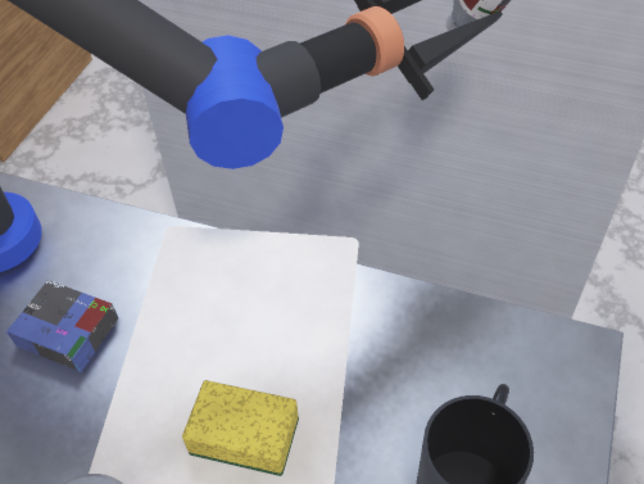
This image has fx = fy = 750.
Question: how far away is the spot at pixel (282, 326) from the sponge seen at (241, 428)
Answer: 0.134 m

Question: Give me the depth of the spot at pixel (71, 238).
Answer: 0.850 m

Question: How far are the mug seen at (474, 465) and the spot at pixel (449, 365) from each other?
Answer: 0.102 m

Question: Do you think the spot at pixel (438, 412) or the spot at pixel (636, 376) is closer to the camera?
Answer: The spot at pixel (438, 412)

Question: What distance is the sponge seen at (241, 428) from the camera at?
Answer: 0.662 m

Question: Give the depth of the spot at pixel (449, 365) relative to the camera.
Answer: 0.735 m

